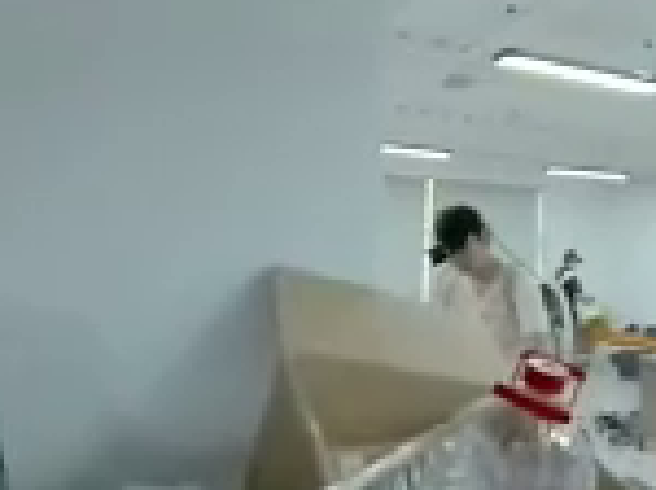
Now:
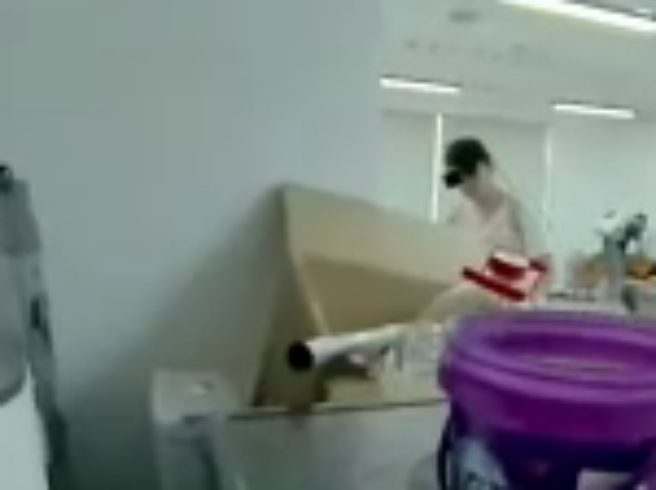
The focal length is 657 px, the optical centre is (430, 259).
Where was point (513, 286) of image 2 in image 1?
[550, 399]
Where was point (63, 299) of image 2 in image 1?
[14, 409]
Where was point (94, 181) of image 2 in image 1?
[57, 265]
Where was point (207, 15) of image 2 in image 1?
[188, 78]
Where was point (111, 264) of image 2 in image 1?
[74, 361]
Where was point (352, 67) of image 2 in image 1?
[346, 137]
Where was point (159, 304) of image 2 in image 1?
[131, 405]
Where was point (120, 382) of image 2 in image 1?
out of view
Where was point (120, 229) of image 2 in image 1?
[86, 320]
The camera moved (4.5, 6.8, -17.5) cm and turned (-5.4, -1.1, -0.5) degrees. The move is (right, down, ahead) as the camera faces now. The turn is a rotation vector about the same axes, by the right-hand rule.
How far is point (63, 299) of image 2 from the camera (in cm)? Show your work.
In image 1: (14, 409)
Lens distortion: too large to triangulate
Estimated depth ≈ 137.4 cm
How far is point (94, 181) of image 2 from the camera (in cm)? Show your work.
In image 1: (57, 265)
Lens distortion: too large to triangulate
Estimated depth ≈ 137.3 cm
